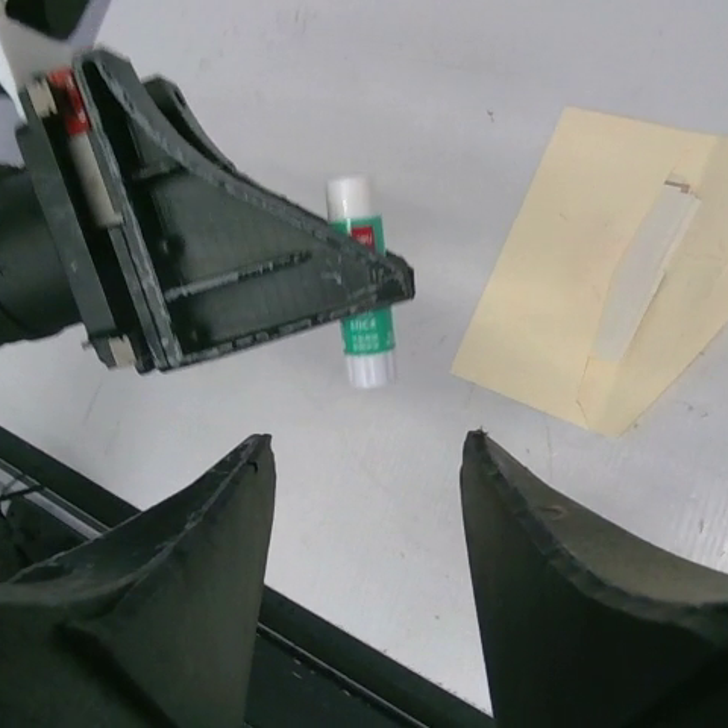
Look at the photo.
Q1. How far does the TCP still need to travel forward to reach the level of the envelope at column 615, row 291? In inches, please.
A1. Approx. 9.8in.

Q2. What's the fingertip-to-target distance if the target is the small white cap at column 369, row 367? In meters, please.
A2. About 0.089m straight-line.

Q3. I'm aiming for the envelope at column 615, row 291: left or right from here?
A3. Confirmed: right.

